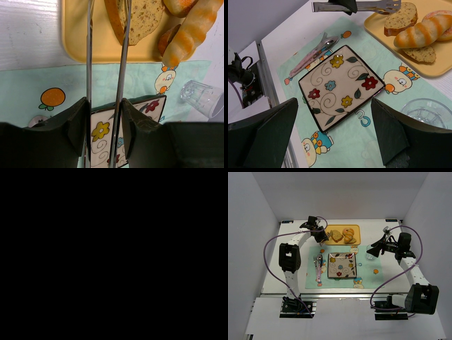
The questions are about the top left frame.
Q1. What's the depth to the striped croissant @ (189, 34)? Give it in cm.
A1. Roughly 21.5 cm

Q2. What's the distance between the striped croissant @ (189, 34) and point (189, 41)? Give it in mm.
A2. Roughly 10 mm

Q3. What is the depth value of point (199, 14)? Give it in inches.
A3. Roughly 8.1 in

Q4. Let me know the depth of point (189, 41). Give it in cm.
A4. Roughly 21.7 cm

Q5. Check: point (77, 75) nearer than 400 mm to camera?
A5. Yes

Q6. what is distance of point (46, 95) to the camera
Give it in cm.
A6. Roughly 20.0 cm

